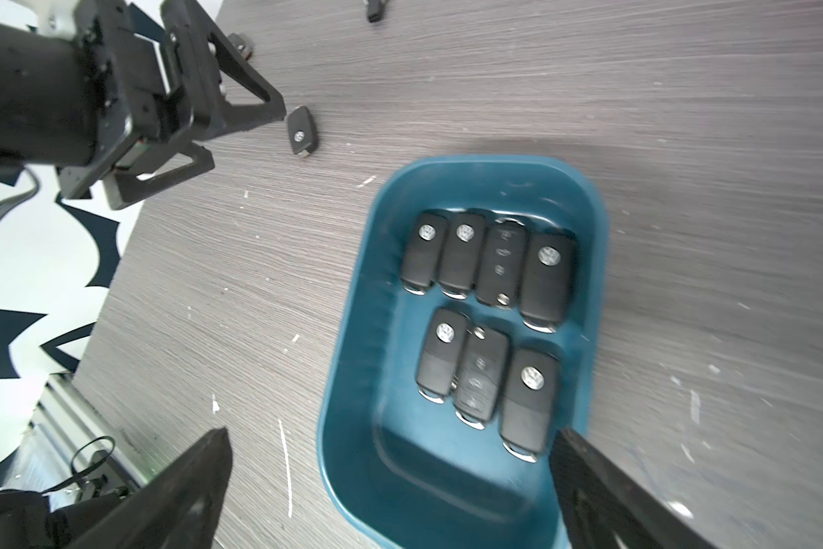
1. Suppose you list the objects from nearest to farthest relative to the camera. Is the key fobs listed later than the car key seen at (303, 131)?
[1] no
[2] yes
[1]
2. Which way do you tap the key fobs, left or right in this view, to close the gap between it and the car key seen at (303, 131)?
[1] left
[2] right
[1]
3. If tape were laid horizontally from the left edge of the picture, which would it reach using less tape, the key fobs or the car key seen at (303, 131)?
[1] the key fobs
[2] the car key
[2]
4. Should the photographer's focus distance for the key fobs be set farther or nearer compared with that for the car key seen at (303, 131)?
[1] farther
[2] nearer
[2]
